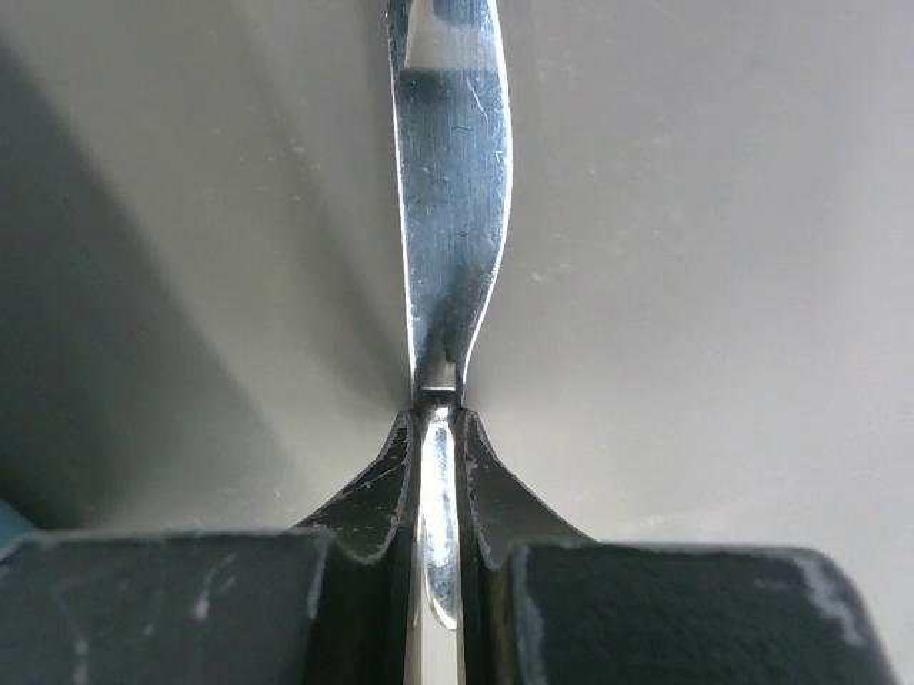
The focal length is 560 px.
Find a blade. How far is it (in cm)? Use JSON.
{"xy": [452, 117], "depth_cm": 11.3}
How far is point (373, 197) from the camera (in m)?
0.12
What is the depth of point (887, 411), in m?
0.17
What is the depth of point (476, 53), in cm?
10.7
